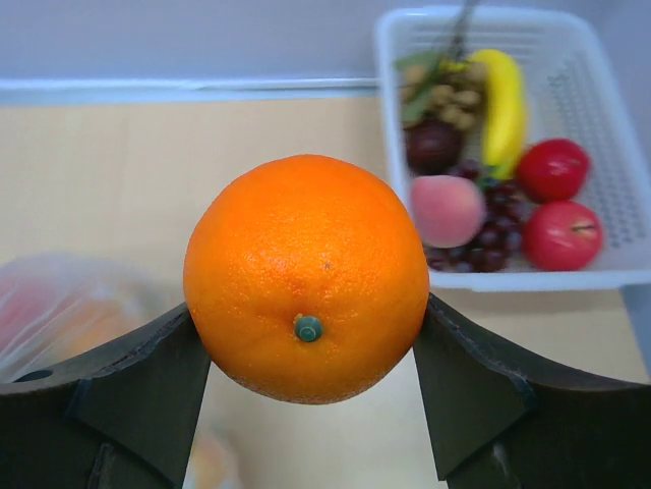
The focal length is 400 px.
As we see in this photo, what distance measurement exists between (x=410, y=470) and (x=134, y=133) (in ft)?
1.701

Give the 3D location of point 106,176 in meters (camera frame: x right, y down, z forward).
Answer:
(-0.279, -0.089, 0.503)

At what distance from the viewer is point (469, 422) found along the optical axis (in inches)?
3.47

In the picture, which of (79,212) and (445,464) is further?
(79,212)

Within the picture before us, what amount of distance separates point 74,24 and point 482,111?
49.4cm

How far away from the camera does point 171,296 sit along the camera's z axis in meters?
0.447

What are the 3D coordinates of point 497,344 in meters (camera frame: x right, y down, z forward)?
(0.039, 0.022, 0.092)

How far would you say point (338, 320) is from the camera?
10.3cm

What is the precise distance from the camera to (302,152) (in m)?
0.529

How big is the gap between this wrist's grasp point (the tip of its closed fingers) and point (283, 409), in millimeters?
299

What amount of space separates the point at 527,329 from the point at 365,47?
405 millimetres

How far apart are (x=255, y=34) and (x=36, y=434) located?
20.99 inches

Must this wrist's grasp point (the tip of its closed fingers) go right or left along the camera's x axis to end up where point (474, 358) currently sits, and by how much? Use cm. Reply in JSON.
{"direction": "right", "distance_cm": 3.6}

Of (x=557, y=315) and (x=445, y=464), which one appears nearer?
(x=445, y=464)

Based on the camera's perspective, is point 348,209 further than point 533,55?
No

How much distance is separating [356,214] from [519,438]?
0.211 feet

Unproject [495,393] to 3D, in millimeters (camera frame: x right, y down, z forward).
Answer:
(31, 27, 74)

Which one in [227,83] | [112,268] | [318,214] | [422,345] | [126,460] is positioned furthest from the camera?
[227,83]

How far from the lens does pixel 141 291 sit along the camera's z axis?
447 millimetres

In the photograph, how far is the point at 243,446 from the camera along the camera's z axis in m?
0.393

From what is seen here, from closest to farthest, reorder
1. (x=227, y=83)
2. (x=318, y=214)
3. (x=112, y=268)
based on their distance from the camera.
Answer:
1. (x=318, y=214)
2. (x=112, y=268)
3. (x=227, y=83)

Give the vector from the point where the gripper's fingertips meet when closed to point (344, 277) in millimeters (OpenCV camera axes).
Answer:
(9, -12, -46)

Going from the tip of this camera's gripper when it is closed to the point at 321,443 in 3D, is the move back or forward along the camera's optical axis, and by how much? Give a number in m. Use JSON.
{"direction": "forward", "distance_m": 0.248}

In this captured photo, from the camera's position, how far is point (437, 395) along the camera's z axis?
113mm

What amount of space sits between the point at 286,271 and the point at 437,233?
12.83 inches

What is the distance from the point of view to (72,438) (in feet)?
0.212

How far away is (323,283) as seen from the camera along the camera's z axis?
0.102 metres
